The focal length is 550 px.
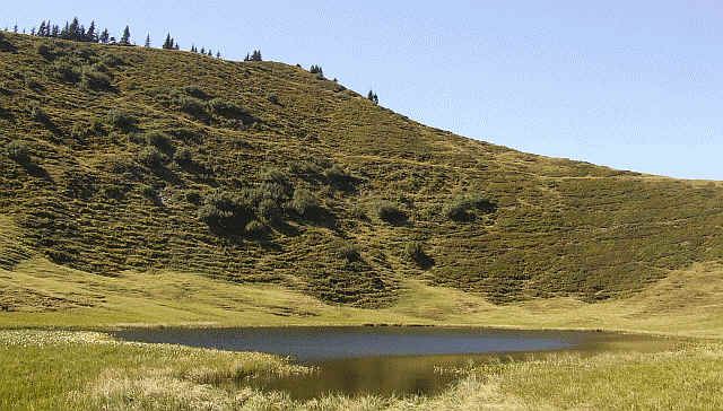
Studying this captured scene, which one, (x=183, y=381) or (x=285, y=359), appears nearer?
(x=183, y=381)

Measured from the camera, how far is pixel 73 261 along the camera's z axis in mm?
73000

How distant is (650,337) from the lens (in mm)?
56469

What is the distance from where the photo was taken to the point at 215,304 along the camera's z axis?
66750 millimetres

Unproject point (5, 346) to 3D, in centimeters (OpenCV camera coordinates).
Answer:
(-1859, 733, 2850)

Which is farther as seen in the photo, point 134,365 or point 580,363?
point 580,363

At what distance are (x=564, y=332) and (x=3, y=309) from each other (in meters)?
56.8

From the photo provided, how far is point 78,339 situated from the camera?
34.8 meters

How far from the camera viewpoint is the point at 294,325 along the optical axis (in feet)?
194

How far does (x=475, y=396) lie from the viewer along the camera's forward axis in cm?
2272

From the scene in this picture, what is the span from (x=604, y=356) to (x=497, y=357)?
6.90m

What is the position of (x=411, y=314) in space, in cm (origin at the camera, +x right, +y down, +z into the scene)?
(693, 1504, 7538)

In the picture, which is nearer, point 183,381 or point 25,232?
point 183,381

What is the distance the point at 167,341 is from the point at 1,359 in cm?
1726

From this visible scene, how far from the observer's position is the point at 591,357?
3503 cm

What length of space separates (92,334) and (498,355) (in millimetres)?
29450

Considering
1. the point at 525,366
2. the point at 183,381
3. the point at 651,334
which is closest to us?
the point at 183,381

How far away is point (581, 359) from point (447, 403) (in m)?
16.6

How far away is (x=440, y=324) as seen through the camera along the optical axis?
221 feet

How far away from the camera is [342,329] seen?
193ft

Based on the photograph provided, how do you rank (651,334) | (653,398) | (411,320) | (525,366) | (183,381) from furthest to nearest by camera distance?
(411,320), (651,334), (525,366), (183,381), (653,398)

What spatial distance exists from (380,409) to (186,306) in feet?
159

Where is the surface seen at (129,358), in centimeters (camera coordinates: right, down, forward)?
(-1197, 790, 2819)
